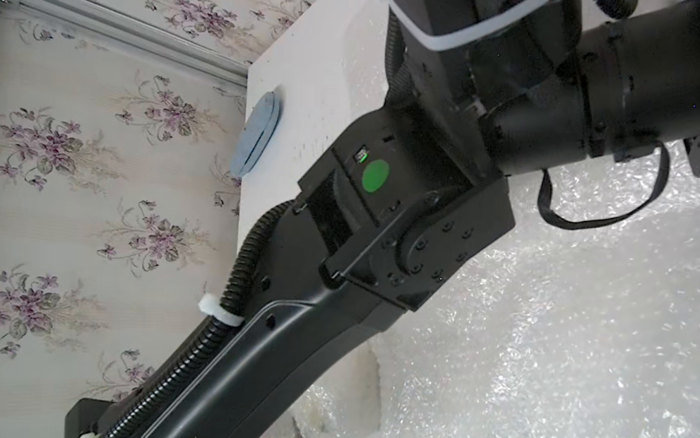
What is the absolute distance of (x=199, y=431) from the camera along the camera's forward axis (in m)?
0.228

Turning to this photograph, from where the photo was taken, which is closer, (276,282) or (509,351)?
(276,282)

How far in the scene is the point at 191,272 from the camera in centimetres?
88.4

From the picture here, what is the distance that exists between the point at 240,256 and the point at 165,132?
745 mm

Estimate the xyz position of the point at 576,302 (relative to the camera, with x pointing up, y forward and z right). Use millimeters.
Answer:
(-56, 323, 165)

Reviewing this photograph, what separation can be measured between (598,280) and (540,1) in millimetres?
225

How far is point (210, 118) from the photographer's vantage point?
37.53 inches

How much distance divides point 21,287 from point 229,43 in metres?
0.492

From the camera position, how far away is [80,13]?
2.735 feet

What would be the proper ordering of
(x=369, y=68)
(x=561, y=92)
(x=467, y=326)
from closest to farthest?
1. (x=561, y=92)
2. (x=467, y=326)
3. (x=369, y=68)

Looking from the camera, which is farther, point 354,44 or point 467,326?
point 354,44

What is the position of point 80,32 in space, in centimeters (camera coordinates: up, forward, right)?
(28.3, 85.6, -43.1)

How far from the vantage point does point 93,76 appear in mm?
857

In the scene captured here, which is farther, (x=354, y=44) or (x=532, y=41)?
(x=354, y=44)

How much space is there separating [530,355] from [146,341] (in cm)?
67.3

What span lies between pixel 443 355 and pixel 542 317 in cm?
10.9

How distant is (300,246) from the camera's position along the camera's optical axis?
212 millimetres

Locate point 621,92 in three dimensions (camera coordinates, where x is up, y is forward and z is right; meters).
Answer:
(0.045, 0.169, 0.103)

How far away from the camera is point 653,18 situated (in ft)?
0.579

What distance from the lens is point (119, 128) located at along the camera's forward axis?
865mm

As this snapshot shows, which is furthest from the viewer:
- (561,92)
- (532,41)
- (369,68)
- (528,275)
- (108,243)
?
(108,243)

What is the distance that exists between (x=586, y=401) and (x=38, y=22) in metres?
0.918

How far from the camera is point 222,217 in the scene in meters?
0.932
